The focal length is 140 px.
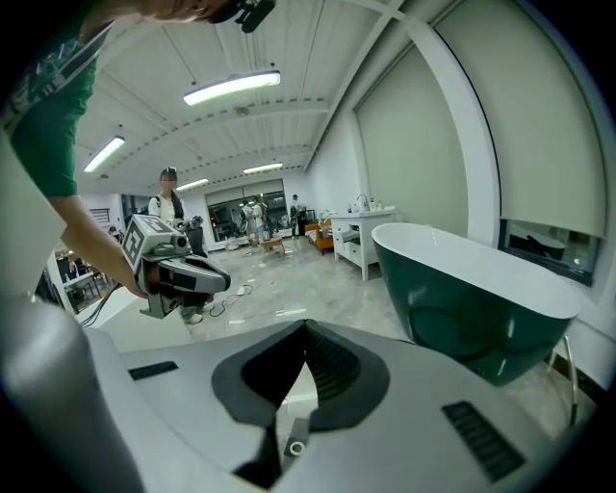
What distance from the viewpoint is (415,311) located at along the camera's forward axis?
2.135 ft

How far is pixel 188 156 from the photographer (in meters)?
2.554

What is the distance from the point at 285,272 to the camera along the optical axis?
226.4 cm

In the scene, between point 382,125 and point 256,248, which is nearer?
point 382,125

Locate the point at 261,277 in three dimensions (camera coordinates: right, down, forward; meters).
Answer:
(-0.746, 0.433, 2.190)

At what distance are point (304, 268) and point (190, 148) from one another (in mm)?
3601

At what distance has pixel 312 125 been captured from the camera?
104.86 inches

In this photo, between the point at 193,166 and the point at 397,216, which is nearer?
the point at 397,216

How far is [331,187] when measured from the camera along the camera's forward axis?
3250 mm

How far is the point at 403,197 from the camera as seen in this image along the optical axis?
152.1cm

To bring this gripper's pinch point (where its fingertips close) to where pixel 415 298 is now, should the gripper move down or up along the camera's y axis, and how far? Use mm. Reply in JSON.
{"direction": "down", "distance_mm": 198}

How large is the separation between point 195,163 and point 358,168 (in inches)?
161.03

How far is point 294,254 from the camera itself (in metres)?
3.264

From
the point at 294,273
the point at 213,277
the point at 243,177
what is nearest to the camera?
the point at 213,277

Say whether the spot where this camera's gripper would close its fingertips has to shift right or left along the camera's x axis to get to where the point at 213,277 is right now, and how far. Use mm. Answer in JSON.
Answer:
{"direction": "left", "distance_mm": 132}

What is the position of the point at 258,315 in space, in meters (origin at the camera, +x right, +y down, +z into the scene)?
(-0.480, 0.617, 1.272)

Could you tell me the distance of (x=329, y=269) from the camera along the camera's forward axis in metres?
2.149

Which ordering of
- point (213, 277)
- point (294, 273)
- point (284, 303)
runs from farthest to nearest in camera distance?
point (294, 273) > point (284, 303) > point (213, 277)

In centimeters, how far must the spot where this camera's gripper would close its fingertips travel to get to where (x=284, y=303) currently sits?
143.1

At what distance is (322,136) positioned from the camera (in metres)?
3.038

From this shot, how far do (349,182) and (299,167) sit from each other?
3.010 metres

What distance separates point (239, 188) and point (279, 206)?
1572 mm

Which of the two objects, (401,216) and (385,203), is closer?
(401,216)

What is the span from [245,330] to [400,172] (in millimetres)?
2301

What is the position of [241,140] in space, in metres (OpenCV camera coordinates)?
(-1.570, -2.533, 2.720)

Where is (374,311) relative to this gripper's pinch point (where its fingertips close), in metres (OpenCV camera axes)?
(0.552, 0.458, 0.997)

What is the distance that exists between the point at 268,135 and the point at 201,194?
3384mm
